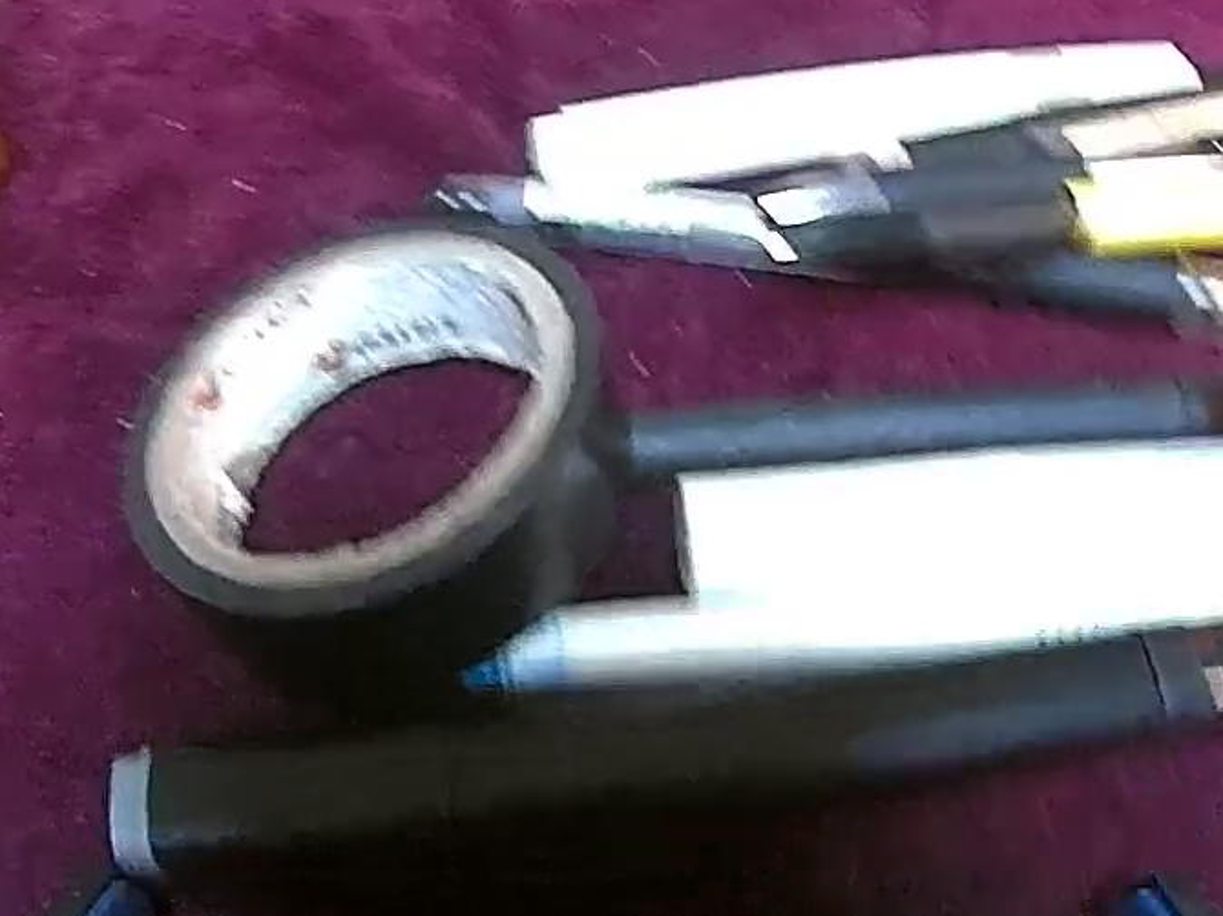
If the photo were rotated 180 degrees, which side would the black tape roll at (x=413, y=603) end up on, right or left?
Right.
Which side edge of the frame is the black tape roll farthest from: right or left?
Right.
